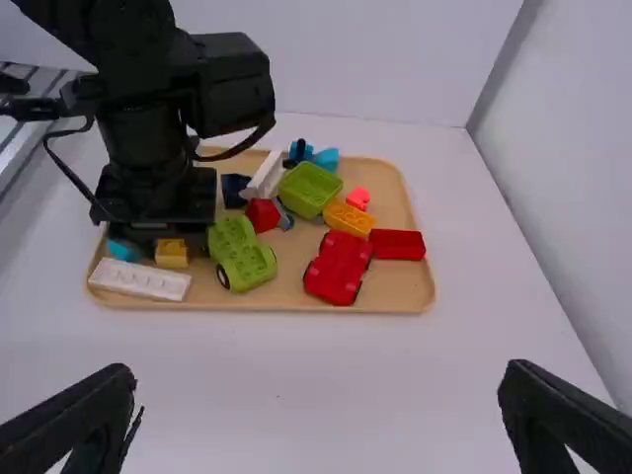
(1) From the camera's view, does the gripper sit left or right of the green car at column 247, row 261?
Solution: Right.
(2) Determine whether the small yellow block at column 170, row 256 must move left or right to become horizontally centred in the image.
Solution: Right.
